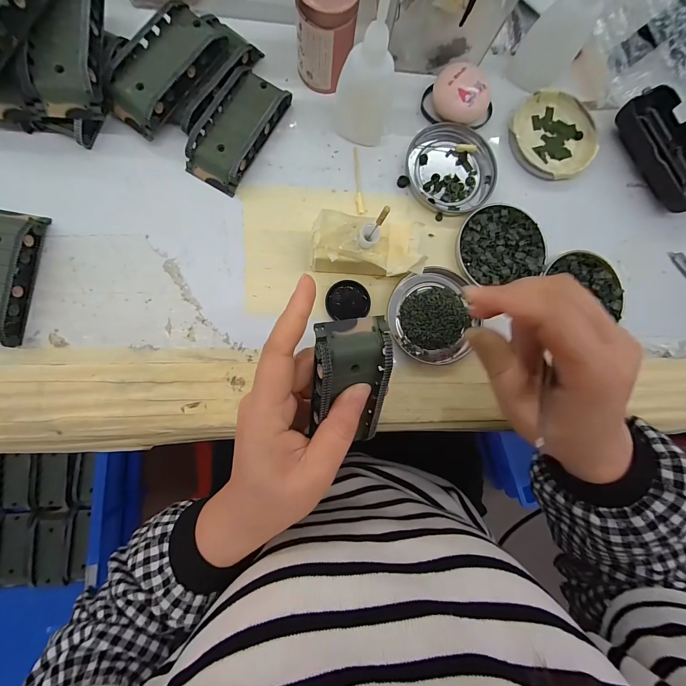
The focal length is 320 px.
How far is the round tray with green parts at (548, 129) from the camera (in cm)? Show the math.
Edge pixels: (508, 137), (598, 138)
Actual span ≈ 8.2 cm
Span in the image = √((598 - 508)² + (138 - 137)²) = 90 px
Depth = focal length × actual span / span in the image = 320 × 8.2 / 90 = 29.2 cm
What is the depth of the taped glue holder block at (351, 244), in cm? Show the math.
Edge pixels: (312, 247), (427, 257)
Actual span ≈ 8.9 cm
Span in the image = √((427 - 312)² + (257 - 247)²) = 115 px
Depth = focal length × actual span / span in the image = 320 × 8.9 / 115 = 24.8 cm
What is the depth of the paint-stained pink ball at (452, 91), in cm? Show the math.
Edge pixels: (421, 103), (491, 103)
Actual span ≈ 6.1 cm
Span in the image = 491 - 421 = 70 px
Depth = focal length × actual span / span in the image = 320 × 6.1 / 70 = 27.9 cm
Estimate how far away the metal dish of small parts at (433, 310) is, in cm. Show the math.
Edge pixels: (433, 267), (433, 365)
Actual span ≈ 8.1 cm
Span in the image = 365 - 267 = 98 px
Depth = focal length × actual span / span in the image = 320 × 8.1 / 98 = 26.4 cm
